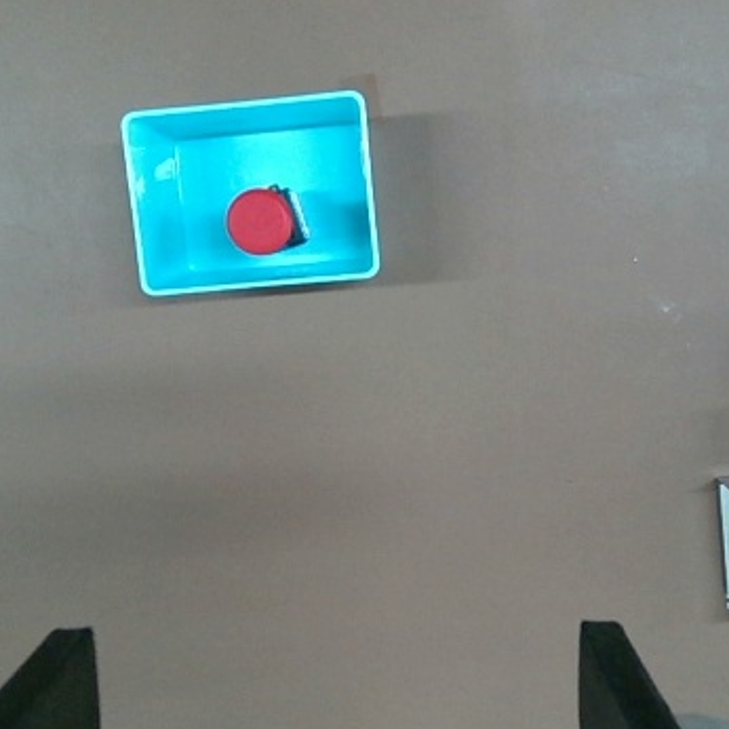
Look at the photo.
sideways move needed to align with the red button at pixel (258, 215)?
6.9cm left, roughly.
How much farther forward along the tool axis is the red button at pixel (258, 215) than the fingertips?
Roughly 32.1cm.
